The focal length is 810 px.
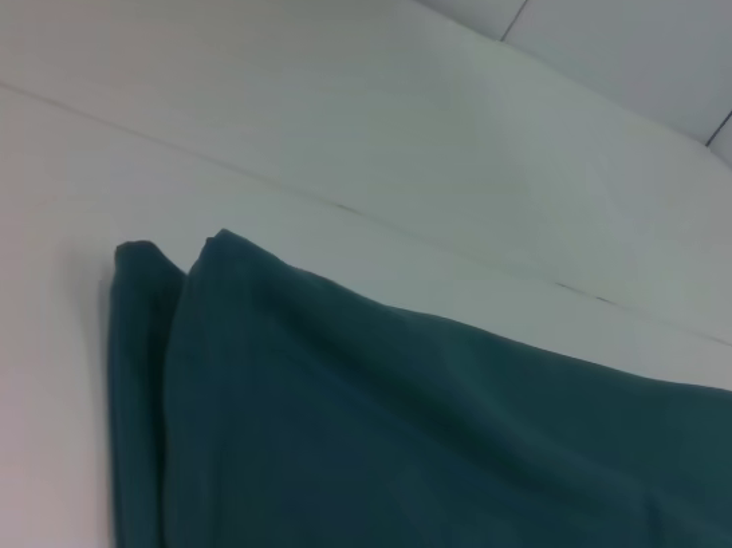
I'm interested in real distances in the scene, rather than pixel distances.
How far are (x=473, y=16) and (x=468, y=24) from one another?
0.011m

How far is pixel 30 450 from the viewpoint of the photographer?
198mm

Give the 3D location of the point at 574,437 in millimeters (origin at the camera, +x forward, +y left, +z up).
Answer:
(330, -83, -66)

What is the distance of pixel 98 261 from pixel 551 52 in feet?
2.953

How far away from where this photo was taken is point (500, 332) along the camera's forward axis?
0.382 metres

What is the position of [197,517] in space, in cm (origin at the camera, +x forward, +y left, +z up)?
(20.0, 4.1, -5.9)

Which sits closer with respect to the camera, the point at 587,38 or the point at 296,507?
the point at 296,507

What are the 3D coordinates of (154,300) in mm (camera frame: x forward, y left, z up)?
(256, 66, -8)

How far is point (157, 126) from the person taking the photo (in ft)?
1.221

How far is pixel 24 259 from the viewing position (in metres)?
0.254

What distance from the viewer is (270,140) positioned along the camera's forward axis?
42.6cm

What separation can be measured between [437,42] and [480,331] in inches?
22.01

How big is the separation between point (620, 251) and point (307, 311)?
1.204ft

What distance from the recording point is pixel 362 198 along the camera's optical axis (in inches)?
16.80

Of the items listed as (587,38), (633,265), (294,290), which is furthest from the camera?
(587,38)

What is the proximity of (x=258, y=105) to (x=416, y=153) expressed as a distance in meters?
0.120

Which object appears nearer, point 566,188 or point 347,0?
point 566,188

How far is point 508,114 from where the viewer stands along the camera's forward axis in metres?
0.755

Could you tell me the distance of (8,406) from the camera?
0.675ft

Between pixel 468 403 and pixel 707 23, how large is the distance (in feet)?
3.225

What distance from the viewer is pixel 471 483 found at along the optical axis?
0.887 feet

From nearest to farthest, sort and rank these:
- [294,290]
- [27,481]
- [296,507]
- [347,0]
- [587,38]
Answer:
[27,481] < [296,507] < [294,290] < [347,0] < [587,38]
